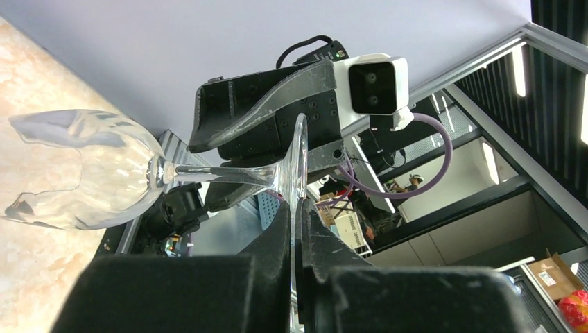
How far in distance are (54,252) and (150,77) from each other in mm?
448

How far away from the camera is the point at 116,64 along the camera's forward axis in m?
0.699

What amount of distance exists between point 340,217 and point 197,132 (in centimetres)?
305.2

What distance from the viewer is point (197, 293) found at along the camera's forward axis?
0.103 feet

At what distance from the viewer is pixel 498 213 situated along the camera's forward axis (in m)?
3.718

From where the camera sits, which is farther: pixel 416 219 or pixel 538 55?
pixel 416 219

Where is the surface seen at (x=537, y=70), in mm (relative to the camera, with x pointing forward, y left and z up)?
(2902, -2336, 942)

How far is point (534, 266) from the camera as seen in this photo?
277.7cm

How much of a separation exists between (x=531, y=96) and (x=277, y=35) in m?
3.588

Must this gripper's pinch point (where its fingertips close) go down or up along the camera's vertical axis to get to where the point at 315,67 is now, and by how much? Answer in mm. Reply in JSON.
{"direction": "up", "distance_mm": 90}

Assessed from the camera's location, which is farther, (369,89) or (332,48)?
(332,48)

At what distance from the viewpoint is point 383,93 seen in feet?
0.789

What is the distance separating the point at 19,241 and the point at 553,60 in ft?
11.822

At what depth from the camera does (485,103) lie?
13.927ft

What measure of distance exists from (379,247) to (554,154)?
233.3 centimetres

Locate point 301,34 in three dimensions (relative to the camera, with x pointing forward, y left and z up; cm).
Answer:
(69.6, -0.7, 30.8)

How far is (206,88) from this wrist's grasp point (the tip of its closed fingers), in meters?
0.123

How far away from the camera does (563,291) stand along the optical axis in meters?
2.556

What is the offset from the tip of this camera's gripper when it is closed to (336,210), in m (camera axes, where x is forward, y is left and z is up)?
(3.273, -0.431, -0.482)

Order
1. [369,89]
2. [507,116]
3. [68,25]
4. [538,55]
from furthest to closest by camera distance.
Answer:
[507,116] → [538,55] → [68,25] → [369,89]

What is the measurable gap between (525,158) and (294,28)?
4139mm

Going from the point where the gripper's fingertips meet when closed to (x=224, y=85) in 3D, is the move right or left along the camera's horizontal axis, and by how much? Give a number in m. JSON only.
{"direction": "left", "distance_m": 0.054}

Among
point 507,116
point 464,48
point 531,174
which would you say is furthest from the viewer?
point 507,116

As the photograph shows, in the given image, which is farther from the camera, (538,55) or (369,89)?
(538,55)

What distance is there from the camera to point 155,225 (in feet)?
1.921

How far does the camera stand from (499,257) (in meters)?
3.575

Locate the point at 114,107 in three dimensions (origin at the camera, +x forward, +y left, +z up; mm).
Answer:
(707, 440, 140)
